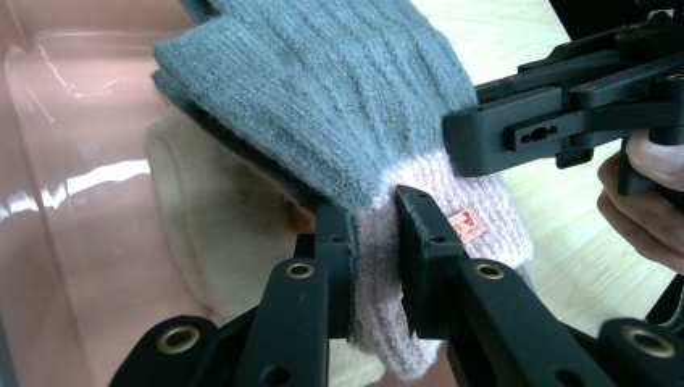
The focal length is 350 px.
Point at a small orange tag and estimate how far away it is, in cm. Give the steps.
Position in the image: (463, 221)
Opposite edges: (458, 213), (476, 238)
Size in the image = sqrt((476 - 458)^2 + (238 - 213)^2) = 31 px
True size ≈ 1.0 cm
Depth = focal length * true size / size in the image = 350 * 1.0 / 31 = 11.3 cm
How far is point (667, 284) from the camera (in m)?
0.454
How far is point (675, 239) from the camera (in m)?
0.152
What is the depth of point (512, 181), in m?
0.361
